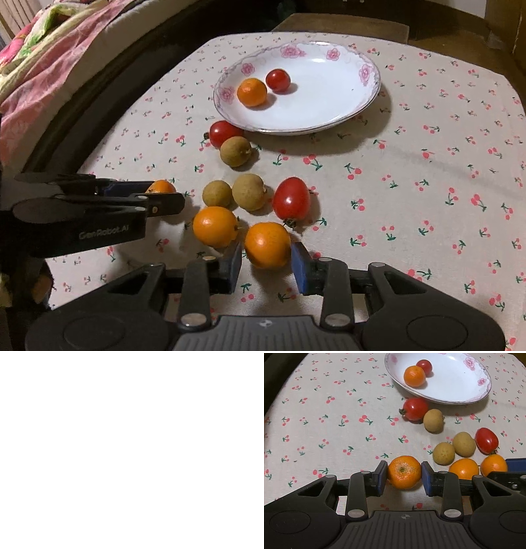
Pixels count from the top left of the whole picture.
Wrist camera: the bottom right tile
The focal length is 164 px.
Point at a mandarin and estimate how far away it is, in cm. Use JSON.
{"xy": [404, 472], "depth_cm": 14.2}
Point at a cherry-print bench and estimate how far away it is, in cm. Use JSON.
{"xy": [318, 420], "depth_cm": 20.4}
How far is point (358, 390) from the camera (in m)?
0.244
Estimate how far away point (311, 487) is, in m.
0.079
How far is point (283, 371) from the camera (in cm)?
26.3
